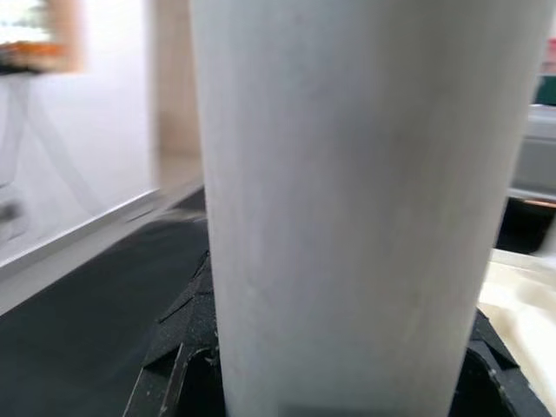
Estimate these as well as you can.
Query: From this vantage point, how far off is point column 263, row 282 in cm? Return JSON.
Result: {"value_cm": 5.4}
Query: Quick check: how far is point column 519, row 39 from point column 298, row 107 in cm? Return JSON.
Result: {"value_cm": 3.1}
Query: Estimate how far from the lens point column 298, row 107 is. Report lengths in cm. Return JSON.
Result: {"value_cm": 4.7}
